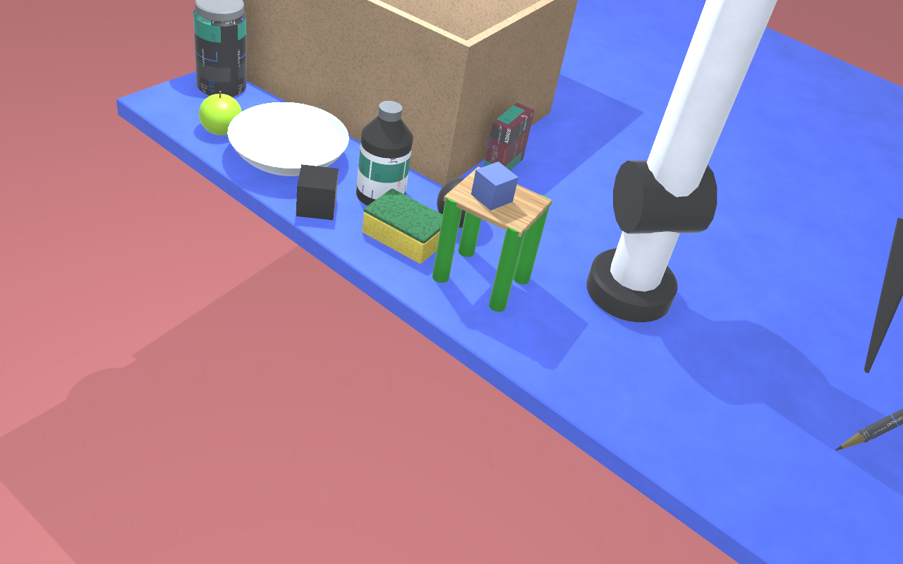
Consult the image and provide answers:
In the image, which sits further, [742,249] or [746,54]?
[742,249]

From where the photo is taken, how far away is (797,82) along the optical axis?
1723mm

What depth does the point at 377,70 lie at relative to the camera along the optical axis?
1.27 metres

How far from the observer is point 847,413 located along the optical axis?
1.08 meters

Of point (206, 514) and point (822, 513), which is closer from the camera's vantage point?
point (822, 513)

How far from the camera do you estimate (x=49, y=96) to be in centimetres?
283.3

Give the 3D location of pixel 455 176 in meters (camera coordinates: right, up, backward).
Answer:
(0.006, 0.152, -1.318)

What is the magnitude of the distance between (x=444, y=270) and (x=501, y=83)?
319mm

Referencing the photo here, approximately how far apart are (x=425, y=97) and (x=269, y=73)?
0.30 meters

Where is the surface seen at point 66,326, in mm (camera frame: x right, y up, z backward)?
(-899, -105, -2139)

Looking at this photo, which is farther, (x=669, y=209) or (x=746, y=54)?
(x=669, y=209)

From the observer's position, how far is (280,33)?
4.425 ft

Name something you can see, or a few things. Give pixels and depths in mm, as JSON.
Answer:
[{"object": "sponge", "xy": [403, 225], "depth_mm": 1162}, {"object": "box", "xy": [509, 137], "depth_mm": 1291}]

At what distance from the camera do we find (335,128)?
52.06 inches

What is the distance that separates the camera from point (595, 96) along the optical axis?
1568 millimetres

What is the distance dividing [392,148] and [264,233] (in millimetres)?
1379

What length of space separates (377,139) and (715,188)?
1.399 feet

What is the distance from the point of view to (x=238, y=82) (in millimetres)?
1386
